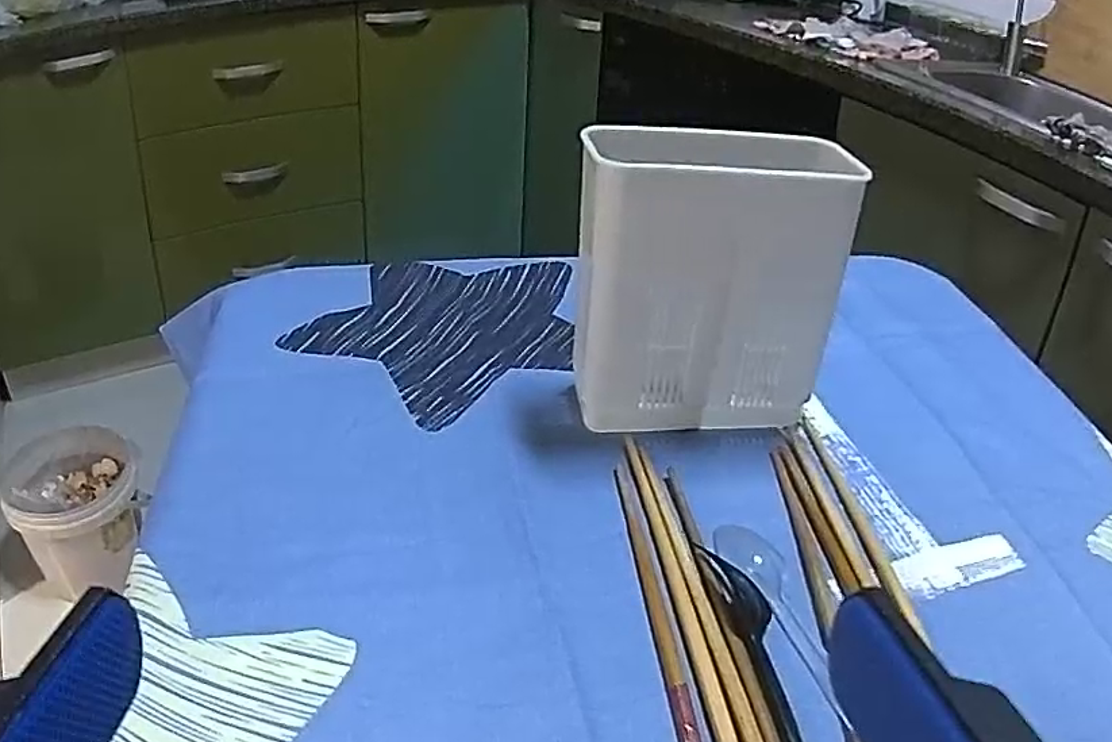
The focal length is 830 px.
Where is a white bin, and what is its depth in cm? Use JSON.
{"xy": [711, 239], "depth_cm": 39.0}
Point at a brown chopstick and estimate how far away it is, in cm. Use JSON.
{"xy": [643, 552], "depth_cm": 37.8}
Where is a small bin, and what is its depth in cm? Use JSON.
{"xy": [81, 545], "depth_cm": 115.5}
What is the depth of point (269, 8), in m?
1.478
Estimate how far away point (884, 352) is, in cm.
53.4
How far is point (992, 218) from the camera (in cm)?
86.0
